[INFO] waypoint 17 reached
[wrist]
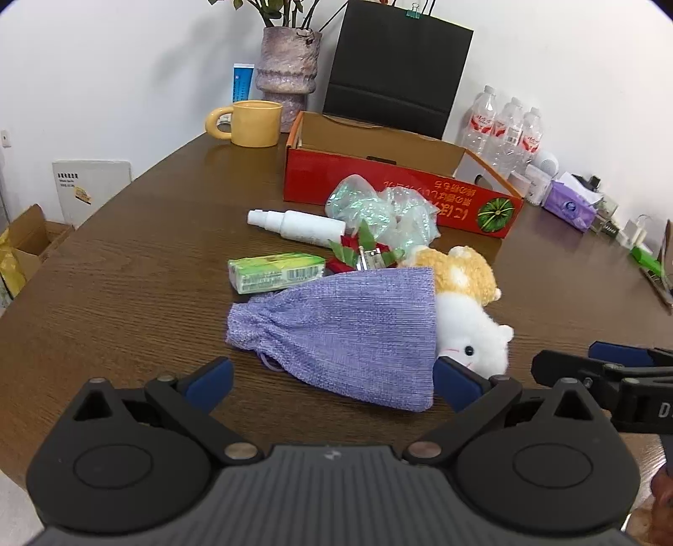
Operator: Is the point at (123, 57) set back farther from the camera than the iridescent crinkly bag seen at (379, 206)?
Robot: Yes
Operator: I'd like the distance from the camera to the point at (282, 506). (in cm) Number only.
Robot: 4.3
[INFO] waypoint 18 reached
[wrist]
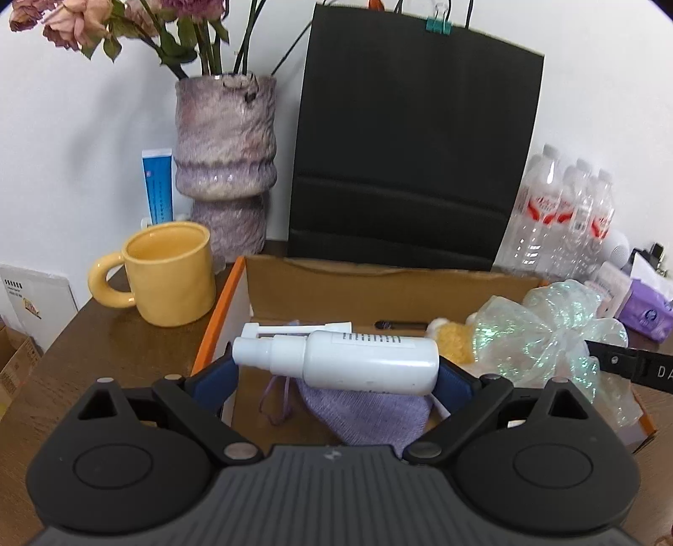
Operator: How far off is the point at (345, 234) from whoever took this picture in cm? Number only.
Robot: 35.5
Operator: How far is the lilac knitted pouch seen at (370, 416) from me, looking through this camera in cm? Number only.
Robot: 21.0
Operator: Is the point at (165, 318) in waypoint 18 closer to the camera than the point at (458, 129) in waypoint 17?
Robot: Yes
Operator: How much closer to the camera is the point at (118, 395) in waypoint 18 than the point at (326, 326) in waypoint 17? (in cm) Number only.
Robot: 13.4
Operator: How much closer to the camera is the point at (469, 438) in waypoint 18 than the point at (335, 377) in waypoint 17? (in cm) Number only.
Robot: 12.1
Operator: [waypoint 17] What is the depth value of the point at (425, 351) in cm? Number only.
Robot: 19.2
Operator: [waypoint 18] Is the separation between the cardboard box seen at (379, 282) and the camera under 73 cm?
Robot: Yes
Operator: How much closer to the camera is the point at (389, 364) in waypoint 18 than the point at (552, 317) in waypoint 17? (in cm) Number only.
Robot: 17.4
